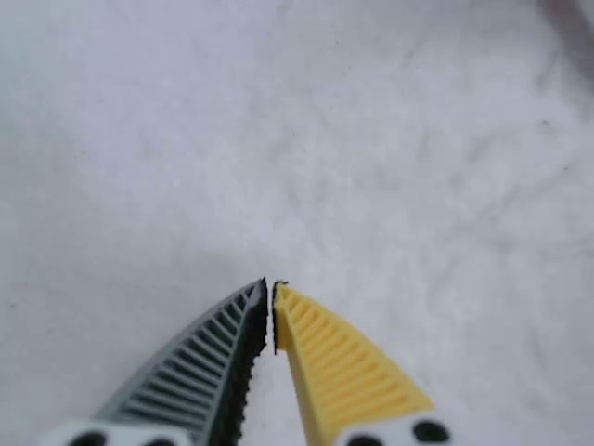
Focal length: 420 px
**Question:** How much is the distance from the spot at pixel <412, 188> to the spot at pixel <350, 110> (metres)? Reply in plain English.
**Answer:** The distance is about 0.037 m.

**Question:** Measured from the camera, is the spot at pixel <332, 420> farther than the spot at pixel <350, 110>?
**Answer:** No

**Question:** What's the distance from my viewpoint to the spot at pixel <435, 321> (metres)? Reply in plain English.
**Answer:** Somewhere near 0.145 m.

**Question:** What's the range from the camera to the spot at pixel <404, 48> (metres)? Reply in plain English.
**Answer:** About 0.160 m from the camera.

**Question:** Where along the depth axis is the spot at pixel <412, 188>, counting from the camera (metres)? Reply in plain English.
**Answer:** The depth is 0.152 m.

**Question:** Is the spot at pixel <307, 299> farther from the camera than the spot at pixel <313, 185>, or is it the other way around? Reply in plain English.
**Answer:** The spot at pixel <313, 185> sits farther back.

